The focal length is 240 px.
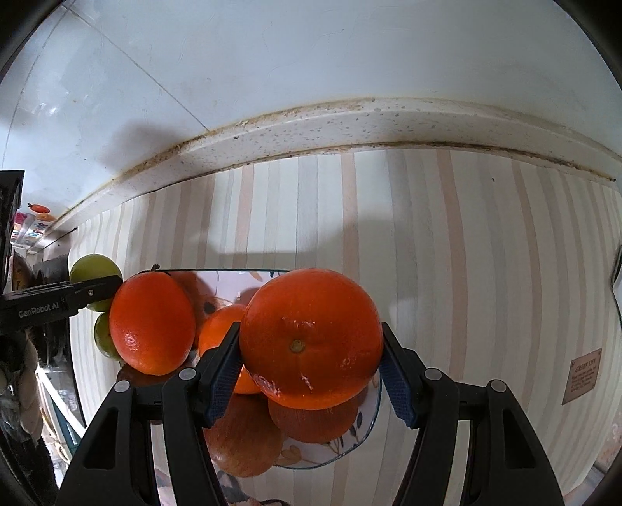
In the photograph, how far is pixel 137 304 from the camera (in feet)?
0.454

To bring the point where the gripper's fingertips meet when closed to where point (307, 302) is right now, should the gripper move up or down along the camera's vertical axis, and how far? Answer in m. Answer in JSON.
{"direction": "up", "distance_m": 0.022}

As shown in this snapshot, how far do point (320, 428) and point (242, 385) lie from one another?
56 millimetres

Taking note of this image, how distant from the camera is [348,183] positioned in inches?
7.43

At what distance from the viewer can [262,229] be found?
0.203 metres

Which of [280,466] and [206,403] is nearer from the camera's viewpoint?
[206,403]

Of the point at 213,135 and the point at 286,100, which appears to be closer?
the point at 286,100

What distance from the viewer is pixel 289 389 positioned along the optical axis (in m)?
0.085

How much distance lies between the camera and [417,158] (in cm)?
17.6

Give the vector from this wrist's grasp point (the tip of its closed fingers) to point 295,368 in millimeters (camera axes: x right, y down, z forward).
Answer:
(-6, 3, -45)

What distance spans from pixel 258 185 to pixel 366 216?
103mm

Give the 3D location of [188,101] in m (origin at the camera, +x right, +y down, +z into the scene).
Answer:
(-0.094, -0.128, 0.138)

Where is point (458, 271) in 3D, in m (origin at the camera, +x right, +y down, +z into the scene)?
(0.114, 0.005, 0.157)

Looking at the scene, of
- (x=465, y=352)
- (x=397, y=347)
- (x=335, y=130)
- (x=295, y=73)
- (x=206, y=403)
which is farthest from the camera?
(x=335, y=130)

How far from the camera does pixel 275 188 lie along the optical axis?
205 millimetres

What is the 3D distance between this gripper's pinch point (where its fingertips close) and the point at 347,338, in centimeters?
4.8

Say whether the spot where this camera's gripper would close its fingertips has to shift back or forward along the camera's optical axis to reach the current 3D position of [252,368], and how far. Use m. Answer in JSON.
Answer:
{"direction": "back", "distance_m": 0.036}

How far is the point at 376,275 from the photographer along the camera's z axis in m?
0.173

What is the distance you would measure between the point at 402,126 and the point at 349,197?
0.077 meters

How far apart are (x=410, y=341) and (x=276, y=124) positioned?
0.195 m

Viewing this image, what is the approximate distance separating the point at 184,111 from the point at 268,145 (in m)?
0.083

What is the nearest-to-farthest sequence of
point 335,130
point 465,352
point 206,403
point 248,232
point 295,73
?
1. point 206,403
2. point 295,73
3. point 465,352
4. point 335,130
5. point 248,232

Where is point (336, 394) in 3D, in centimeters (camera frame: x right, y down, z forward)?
(1.1, 5.1, 8.4)

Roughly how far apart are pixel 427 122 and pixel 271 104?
0.125 metres

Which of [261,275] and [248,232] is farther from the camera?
[248,232]

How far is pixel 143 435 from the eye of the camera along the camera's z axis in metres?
0.052

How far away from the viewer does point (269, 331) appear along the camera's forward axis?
0.091 meters
